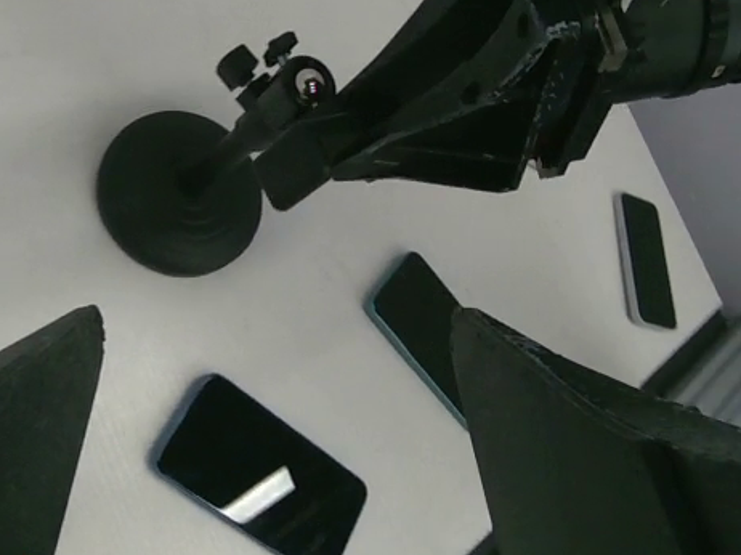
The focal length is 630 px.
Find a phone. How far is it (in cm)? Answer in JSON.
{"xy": [226, 451], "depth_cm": 39.0}
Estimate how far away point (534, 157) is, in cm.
25.7
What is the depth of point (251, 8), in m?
0.50
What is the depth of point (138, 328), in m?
0.39
